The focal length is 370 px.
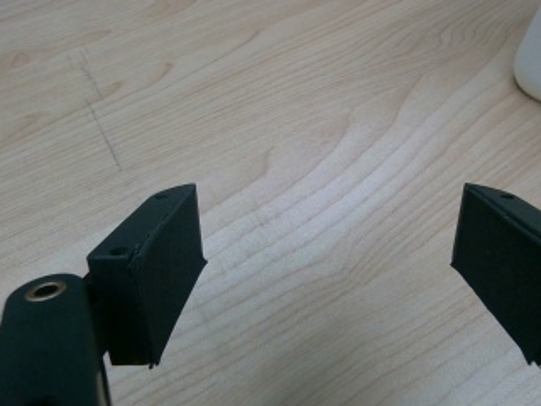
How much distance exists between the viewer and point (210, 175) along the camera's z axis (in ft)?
0.616

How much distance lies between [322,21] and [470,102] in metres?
0.117

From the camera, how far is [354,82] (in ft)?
0.719

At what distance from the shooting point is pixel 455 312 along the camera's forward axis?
14.2cm

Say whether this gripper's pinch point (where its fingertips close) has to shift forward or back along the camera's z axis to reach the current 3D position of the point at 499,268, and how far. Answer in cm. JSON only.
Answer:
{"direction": "back", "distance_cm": 2.9}

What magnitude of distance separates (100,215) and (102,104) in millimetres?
78

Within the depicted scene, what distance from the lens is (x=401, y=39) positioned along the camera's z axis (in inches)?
9.41

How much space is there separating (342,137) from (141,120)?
0.369 feet

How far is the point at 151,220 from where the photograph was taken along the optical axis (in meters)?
0.086

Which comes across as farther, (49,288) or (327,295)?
(327,295)

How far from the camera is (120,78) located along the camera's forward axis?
0.232 meters

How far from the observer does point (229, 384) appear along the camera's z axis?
0.444 ft

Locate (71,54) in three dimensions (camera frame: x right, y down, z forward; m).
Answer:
(-0.129, -0.096, 0.248)

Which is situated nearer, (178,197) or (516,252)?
(516,252)

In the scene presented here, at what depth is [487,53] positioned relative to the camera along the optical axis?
227mm

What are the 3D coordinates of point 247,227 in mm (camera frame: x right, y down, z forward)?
(-10, 11, 170)

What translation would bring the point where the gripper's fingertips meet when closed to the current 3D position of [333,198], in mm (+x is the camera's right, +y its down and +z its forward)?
(12, -4, 65)

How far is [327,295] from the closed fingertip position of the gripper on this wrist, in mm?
54

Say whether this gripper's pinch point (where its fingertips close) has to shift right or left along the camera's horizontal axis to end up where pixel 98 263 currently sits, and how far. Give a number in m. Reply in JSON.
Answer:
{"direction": "left", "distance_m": 0.051}

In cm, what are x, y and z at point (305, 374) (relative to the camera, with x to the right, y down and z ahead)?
(1.3, 6.4, 13.5)

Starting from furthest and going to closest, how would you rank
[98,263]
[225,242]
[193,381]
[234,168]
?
[234,168] → [225,242] → [193,381] → [98,263]

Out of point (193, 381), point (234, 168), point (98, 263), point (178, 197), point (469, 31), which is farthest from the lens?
point (469, 31)

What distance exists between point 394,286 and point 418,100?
0.116 m

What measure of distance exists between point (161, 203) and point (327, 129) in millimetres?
126

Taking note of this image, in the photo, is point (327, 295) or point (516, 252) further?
point (327, 295)

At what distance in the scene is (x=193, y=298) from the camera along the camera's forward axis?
154 millimetres

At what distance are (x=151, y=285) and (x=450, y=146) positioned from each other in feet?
0.557
